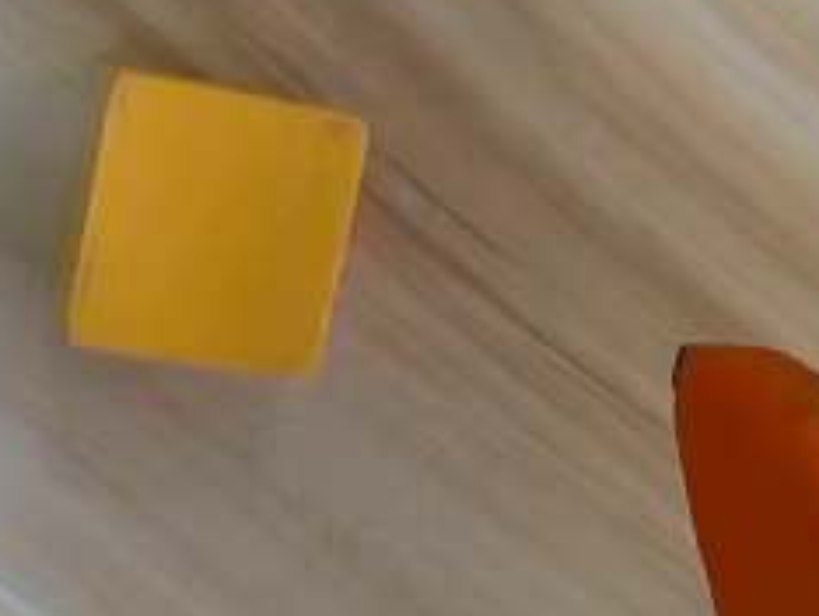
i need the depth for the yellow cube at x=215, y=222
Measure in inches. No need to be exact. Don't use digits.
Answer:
eight inches
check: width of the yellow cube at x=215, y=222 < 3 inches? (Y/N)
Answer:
Y
